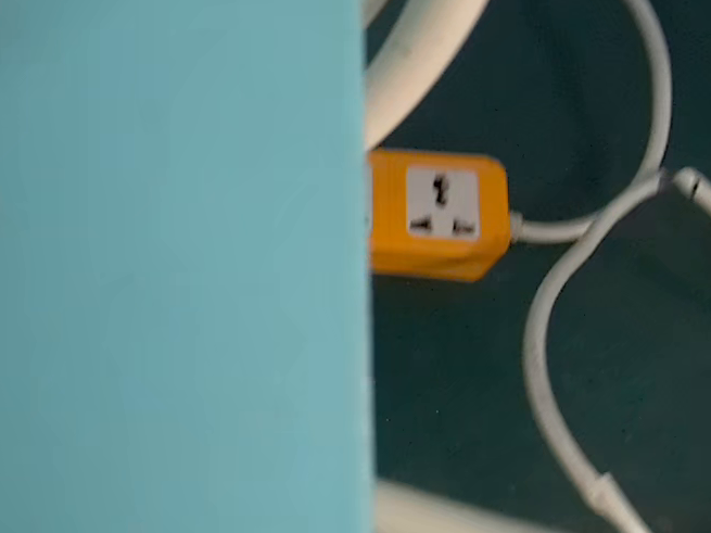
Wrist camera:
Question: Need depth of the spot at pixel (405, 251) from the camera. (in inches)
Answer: 13.2in from the camera.

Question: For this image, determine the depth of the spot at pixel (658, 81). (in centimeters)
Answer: Maybe 43.1cm.

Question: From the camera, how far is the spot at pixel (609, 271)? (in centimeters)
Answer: Somewhere near 40.5cm.

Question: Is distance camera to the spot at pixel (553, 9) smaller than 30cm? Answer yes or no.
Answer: No

